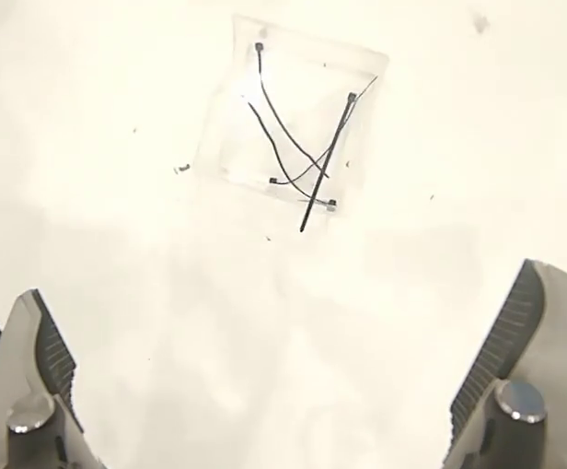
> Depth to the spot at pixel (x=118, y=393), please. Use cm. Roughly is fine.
approximately 33 centimetres
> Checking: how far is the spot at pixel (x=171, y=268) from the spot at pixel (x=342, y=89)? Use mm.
approximately 165 millimetres
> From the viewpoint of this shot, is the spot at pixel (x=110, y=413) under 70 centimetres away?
yes
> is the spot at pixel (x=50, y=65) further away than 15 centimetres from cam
yes
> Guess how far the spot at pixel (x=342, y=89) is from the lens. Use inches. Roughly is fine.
approximately 11 inches
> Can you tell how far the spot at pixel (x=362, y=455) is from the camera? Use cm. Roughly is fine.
approximately 32 centimetres
